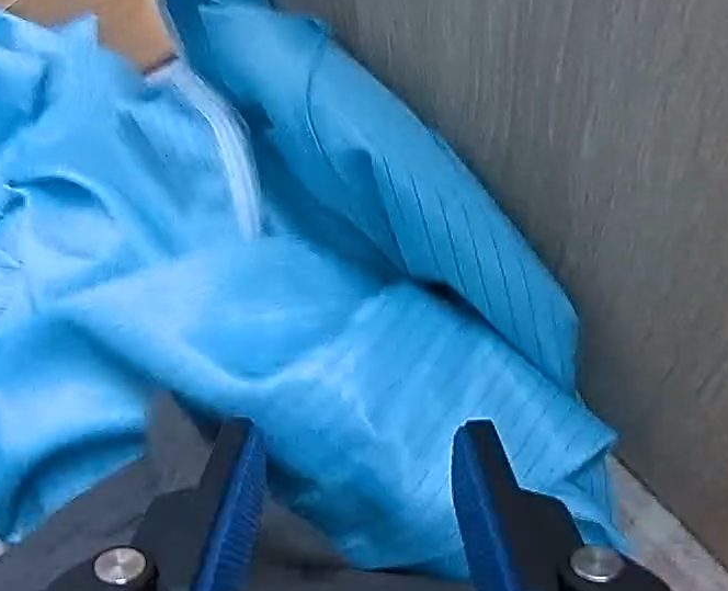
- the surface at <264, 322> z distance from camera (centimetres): 19.6
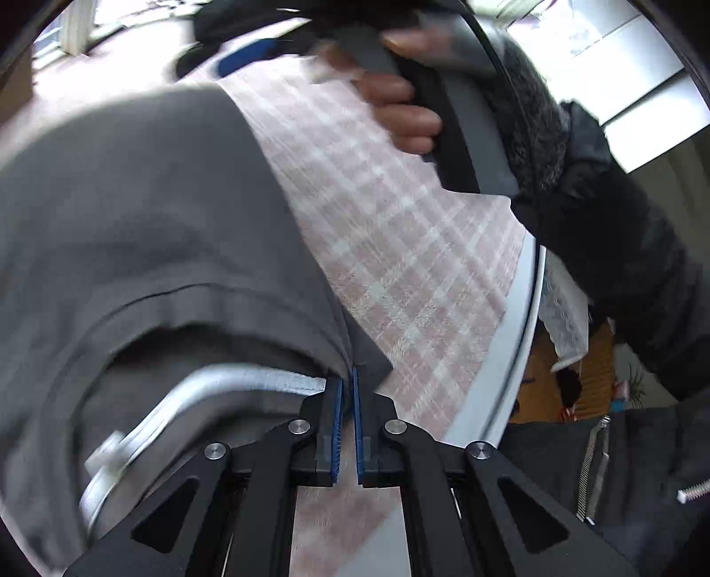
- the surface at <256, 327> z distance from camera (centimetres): 11.6
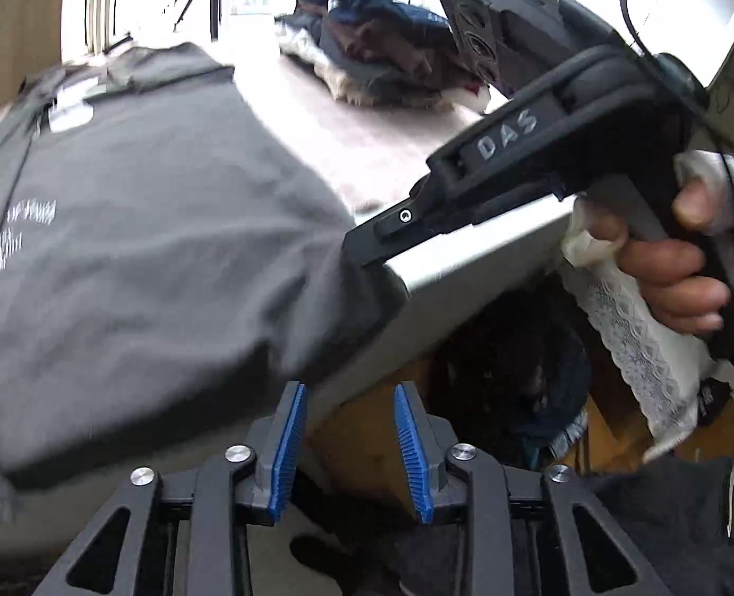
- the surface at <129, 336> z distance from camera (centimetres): 13.0
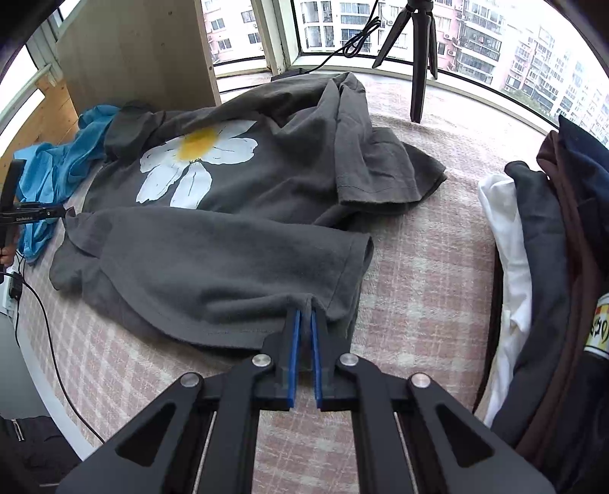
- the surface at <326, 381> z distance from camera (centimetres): 7.1
